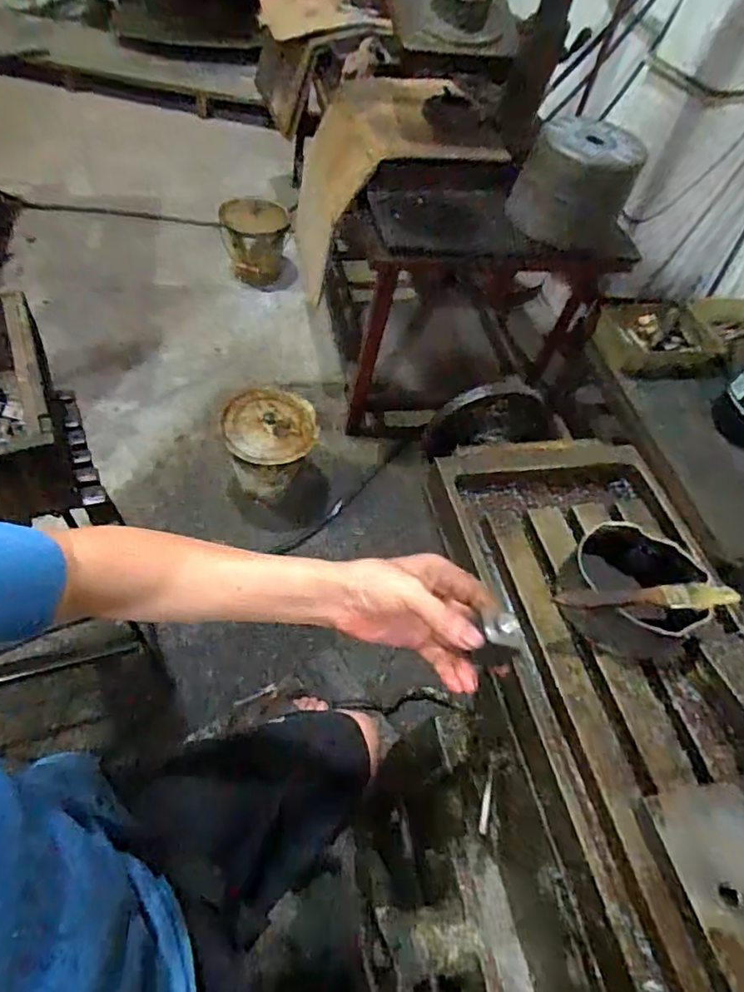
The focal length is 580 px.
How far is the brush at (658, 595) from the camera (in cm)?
47.9
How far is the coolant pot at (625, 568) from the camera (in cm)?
50.8
